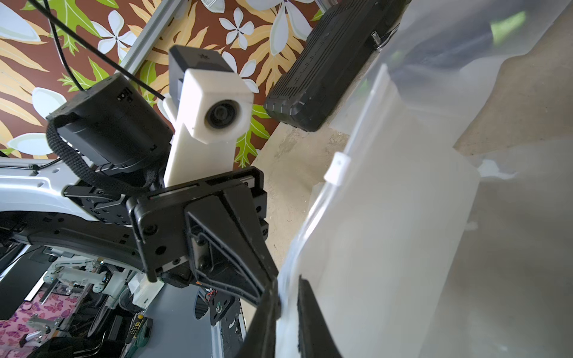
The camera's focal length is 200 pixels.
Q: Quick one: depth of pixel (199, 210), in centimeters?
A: 13.0
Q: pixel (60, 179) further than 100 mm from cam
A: yep
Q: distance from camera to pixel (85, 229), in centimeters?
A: 33.5
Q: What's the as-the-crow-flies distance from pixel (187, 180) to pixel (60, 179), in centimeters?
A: 18.5
